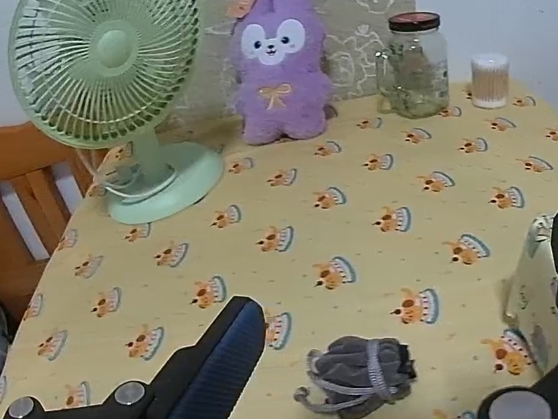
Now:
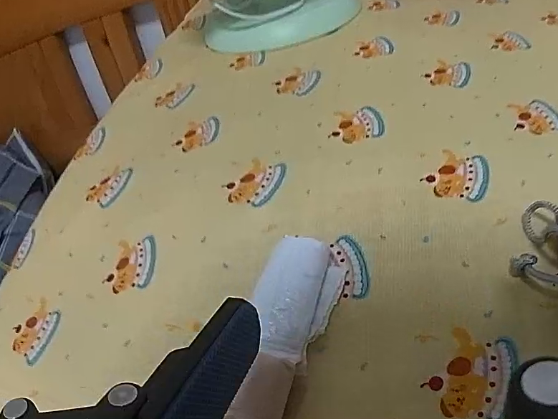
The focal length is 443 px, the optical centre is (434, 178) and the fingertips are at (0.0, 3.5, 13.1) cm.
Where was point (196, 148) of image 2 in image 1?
[106, 314]
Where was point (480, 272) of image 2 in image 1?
[277, 399]
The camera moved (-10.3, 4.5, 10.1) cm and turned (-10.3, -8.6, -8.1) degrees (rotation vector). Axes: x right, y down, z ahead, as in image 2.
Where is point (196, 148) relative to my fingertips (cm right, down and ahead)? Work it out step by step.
Match in image 1: (106, 314)
Lens distortion: too large to triangulate
Depth ≈ 26.8 cm
Right of the camera ≈ -16.1 cm
Down from the camera ≈ -2.0 cm
Offset = (right, down, depth) − fingertips = (-16.1, -2.0, 26.8) − (0.0, 3.5, 13.1) = (-16.1, -5.5, 13.7) cm
Between the fingers? no
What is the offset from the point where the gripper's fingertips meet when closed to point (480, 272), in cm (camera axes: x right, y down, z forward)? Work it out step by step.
Match in image 1: (277, 399)
Lens distortion: too large to triangulate
Depth ≈ 19.5 cm
Right of the camera = (x − centre x) × depth ÷ focal length = (480 − 434) × 19.5 ÷ 443 = 2.0 cm
Down from the camera = (y − centre y) × depth ÷ focal length = (272 − 178) × 19.5 ÷ 443 = 4.1 cm
Offset = (right, down, depth) − fingertips = (2.0, 4.1, 19.5) − (0.0, 3.5, 13.1) = (2.0, 0.6, 6.4) cm
Between the fingers? no
